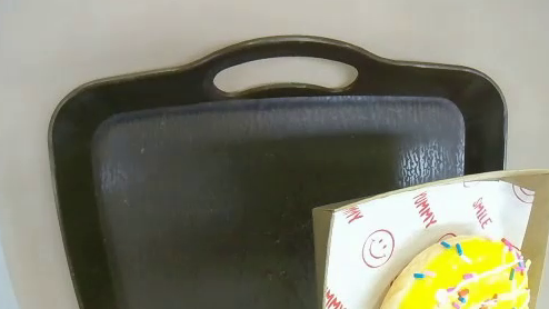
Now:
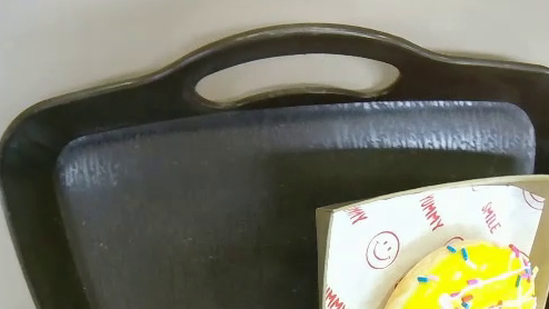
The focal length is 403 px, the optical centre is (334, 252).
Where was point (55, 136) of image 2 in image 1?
[98, 110]
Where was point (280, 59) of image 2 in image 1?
[273, 63]
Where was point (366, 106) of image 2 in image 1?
[334, 98]
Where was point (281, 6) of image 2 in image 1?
[275, 25]
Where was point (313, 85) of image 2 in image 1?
[297, 82]
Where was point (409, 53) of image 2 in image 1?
[365, 58]
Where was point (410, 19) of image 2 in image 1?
[367, 36]
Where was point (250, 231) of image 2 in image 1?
[246, 193]
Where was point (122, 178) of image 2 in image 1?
[148, 148]
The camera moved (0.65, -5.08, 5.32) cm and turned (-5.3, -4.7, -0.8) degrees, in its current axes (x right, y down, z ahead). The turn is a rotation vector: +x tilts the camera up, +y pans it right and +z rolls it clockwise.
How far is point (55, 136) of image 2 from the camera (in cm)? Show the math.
In image 1: (98, 110)
Lens distortion: too large to triangulate
Estimated depth ≈ 14.9 cm
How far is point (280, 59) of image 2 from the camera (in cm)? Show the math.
In image 1: (273, 63)
Lens distortion: too large to triangulate
Estimated depth ≈ 16.3 cm
